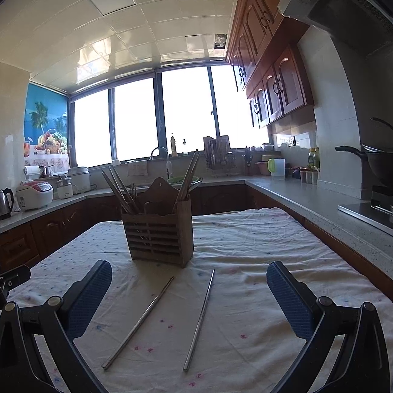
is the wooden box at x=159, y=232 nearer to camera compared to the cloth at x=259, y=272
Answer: no
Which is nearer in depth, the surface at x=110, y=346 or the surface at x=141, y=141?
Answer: The nearer one is the surface at x=110, y=346.
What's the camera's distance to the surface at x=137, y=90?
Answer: The camera is 6.8 ft from the surface at x=137, y=90.
